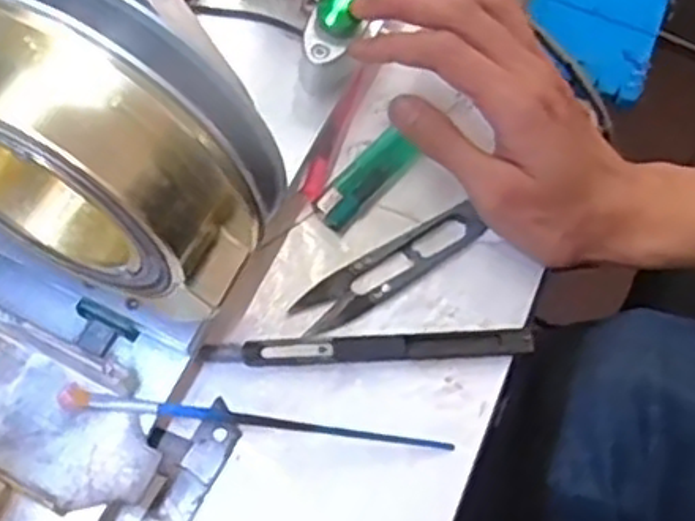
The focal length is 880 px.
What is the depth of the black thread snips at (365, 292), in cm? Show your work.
Edges: (290, 315), (473, 209)
True span across the view ≈ 9.9 cm
Span in the image = √((473 - 290)² + (315 - 209)²) = 211 px
Depth = focal length · true span / span in the image = 880 · 9.9 / 211 = 41.3 cm
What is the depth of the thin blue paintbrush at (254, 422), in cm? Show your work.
Edges: (58, 396), (453, 444)
True span across the view ≈ 16.6 cm
Span in the image = √((453 - 58)² + (444 - 396)²) = 398 px
Depth = focal length · true span / span in the image = 880 · 16.6 / 398 = 36.7 cm
